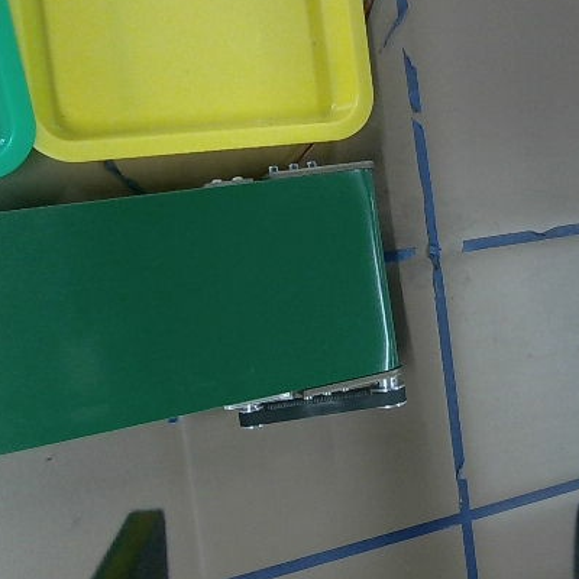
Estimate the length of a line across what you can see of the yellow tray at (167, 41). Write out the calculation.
Physical span: about 25.2 cm
Opposite edges: (21, 48), (363, 20)
Apparent span = sqrt((363 - 21)^2 + (48 - 20)^2) = 343 px
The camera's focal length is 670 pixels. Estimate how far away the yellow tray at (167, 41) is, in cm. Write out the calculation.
Depth = focal length * physical span / apparent span = 670 * 25.2 / 343 = 49.2 cm
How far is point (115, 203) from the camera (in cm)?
43.2
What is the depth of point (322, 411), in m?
0.49
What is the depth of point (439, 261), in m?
0.58
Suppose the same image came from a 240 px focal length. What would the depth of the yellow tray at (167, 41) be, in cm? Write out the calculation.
Depth = focal length * physical span / apparent span = 240 * 25.2 / 343 = 17.6 cm
